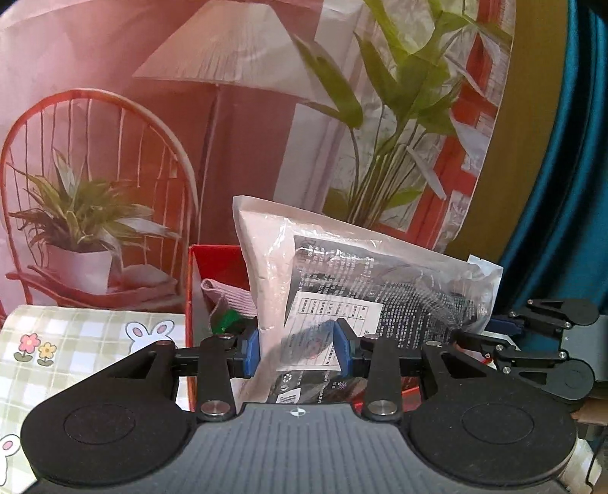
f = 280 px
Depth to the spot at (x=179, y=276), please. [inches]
About 17 inches
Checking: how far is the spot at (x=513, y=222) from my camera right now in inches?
About 23 inches
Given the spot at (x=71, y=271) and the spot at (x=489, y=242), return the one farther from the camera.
The spot at (x=489, y=242)
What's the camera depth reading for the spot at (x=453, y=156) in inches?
About 17 inches
